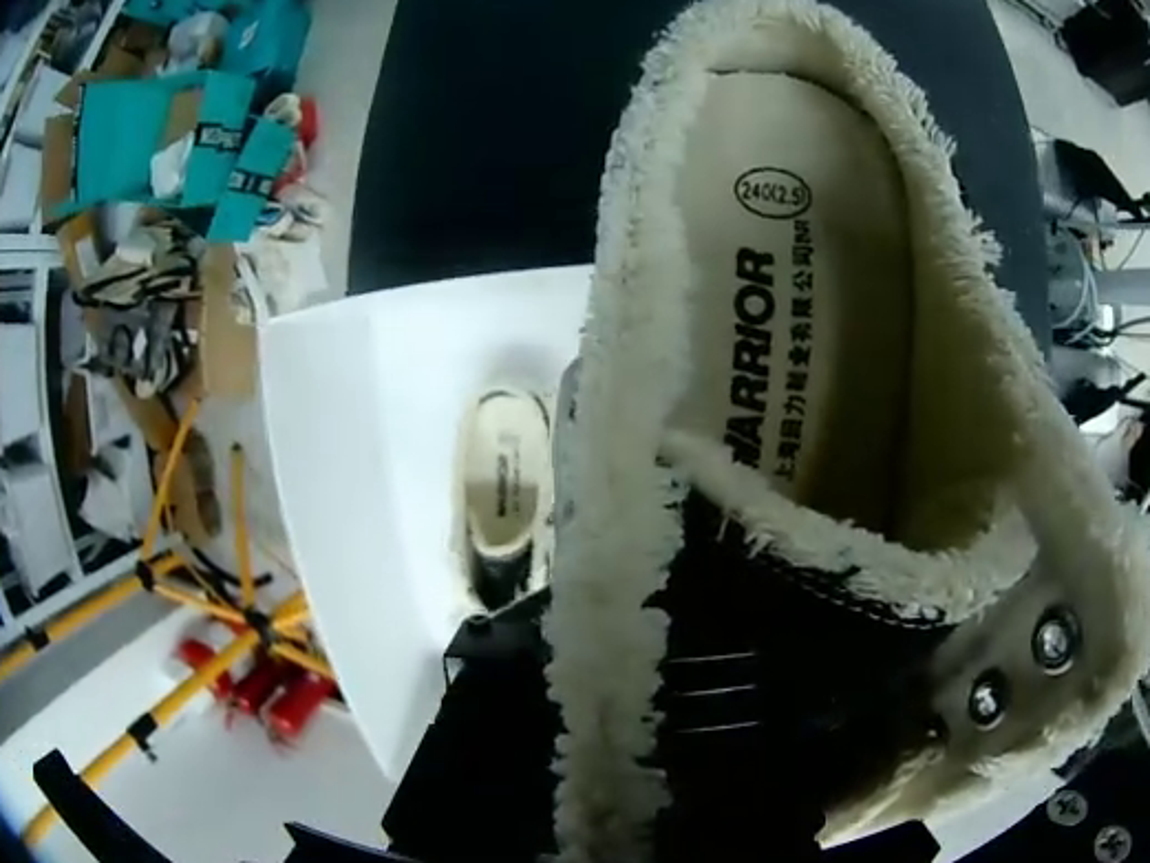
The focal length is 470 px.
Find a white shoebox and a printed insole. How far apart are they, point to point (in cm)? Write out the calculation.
White shoebox: at (371, 380), depth ≈ 35.9 cm
Printed insole: at (508, 435), depth ≈ 33.1 cm
Difference in the image plane ≈ 13.3 cm
Depth difference = 35.9 − 33.1 = 2.8 cm
Distance = √(difference in the image plane² + depth difference²) = √(13.3² + 2.8²) = 13.6 cm
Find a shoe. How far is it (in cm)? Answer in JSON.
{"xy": [872, 391], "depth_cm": 11.6}
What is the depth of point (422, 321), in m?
0.349
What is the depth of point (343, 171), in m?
1.066
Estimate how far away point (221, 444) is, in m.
1.196
